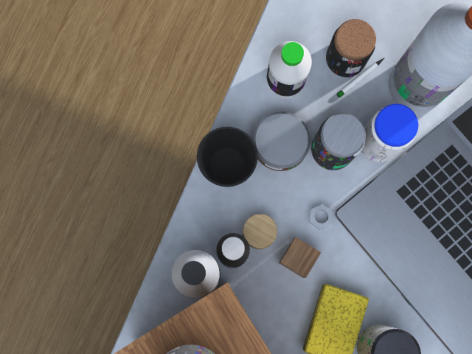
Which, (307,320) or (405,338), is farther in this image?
(307,320)

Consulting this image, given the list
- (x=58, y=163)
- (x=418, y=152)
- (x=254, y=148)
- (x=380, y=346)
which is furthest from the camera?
(x=58, y=163)

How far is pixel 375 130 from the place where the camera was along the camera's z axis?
1047 mm

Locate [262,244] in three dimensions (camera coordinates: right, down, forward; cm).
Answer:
(3.9, 9.7, 111.7)

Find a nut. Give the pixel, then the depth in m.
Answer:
(327, 212), 1.142 m

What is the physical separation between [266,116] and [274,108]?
40mm

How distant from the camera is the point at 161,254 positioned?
1149 mm

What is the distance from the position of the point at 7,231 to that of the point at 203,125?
0.535 m

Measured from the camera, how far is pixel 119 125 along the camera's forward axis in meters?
1.896

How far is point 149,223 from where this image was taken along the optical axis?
1864mm

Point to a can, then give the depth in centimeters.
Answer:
[281,141], 113.8 centimeters

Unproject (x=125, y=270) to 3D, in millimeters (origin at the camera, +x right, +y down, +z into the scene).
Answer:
(-263, 221, 1848)

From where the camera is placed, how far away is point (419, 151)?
1161 mm

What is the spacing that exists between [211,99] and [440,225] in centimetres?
88.2

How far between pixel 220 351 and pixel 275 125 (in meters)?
0.407

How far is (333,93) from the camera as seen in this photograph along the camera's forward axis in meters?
1.185

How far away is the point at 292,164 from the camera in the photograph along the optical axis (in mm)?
1135

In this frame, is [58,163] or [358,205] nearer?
[358,205]

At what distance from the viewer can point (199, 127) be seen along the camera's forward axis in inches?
74.67
